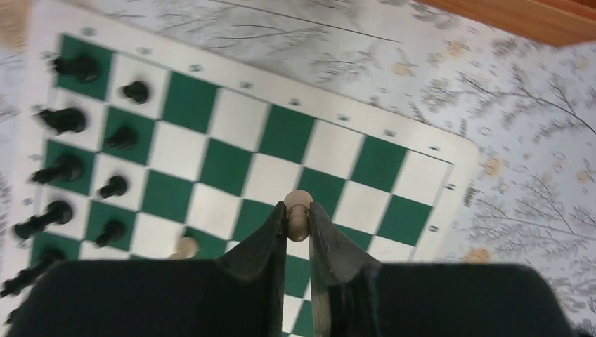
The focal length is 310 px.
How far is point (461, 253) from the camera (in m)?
0.255
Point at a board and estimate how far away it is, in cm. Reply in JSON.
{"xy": [225, 165], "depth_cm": 22.7}
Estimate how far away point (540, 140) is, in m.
0.234
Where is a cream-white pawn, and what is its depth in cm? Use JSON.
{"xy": [299, 213], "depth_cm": 13.4}
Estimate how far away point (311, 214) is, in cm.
12.6
